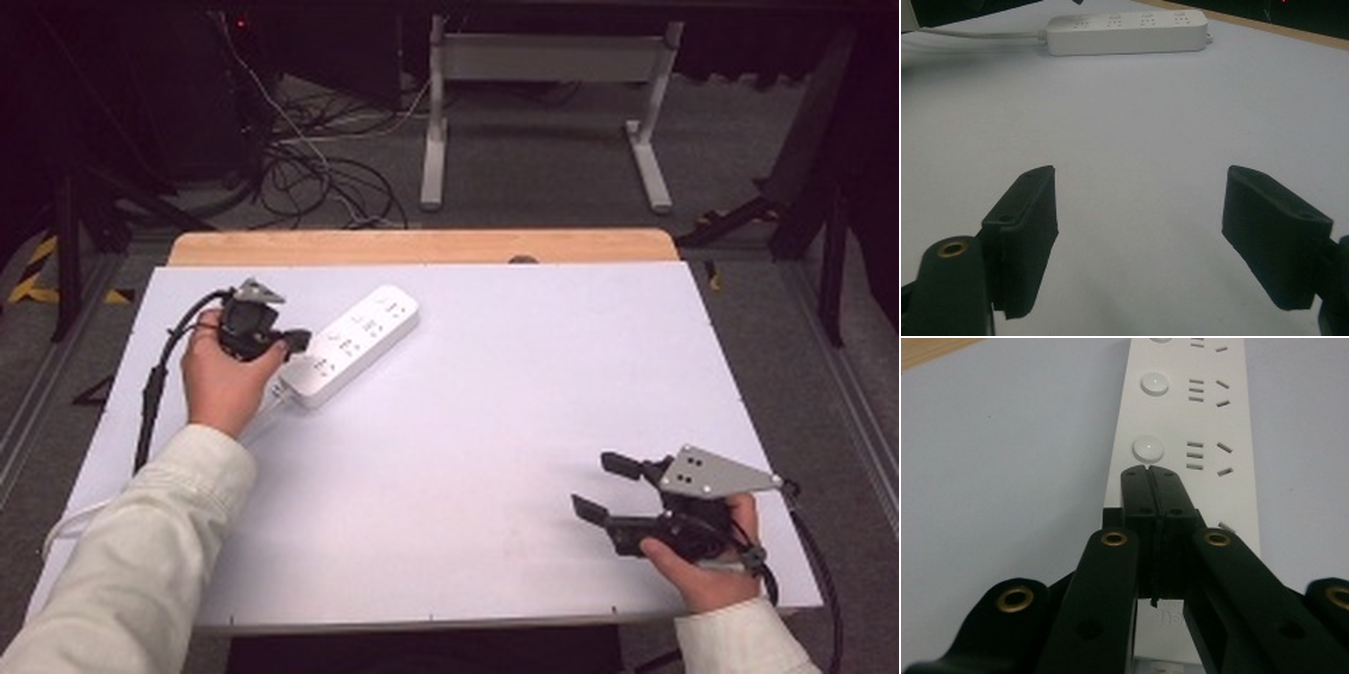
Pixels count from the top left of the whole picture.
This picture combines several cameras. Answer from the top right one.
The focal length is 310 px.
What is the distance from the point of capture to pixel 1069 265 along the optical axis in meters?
0.165

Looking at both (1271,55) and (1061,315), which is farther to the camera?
(1271,55)

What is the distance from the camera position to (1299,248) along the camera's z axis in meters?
0.073

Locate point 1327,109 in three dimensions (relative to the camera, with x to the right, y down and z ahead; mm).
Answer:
(179, -52, 279)

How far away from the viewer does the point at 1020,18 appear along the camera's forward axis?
519mm

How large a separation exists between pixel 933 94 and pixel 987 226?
0.317 metres

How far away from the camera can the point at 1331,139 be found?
9.72 inches

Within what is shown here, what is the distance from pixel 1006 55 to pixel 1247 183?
0.385 meters

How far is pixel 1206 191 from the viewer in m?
0.206

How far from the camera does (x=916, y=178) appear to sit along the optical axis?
0.215m

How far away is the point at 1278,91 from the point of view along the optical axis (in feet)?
1.000

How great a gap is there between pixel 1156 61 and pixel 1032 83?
148 millimetres

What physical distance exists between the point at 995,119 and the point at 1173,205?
183 mm

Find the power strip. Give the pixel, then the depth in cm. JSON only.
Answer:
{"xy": [1126, 32], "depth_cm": 36.6}

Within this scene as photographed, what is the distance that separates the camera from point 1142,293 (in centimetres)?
15.3

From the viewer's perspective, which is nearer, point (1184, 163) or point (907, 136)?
point (1184, 163)

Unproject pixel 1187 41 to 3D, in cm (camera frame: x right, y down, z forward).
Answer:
(7.5, -15.4, 37.2)

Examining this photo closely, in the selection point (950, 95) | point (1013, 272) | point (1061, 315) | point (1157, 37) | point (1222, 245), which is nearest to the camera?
point (1013, 272)
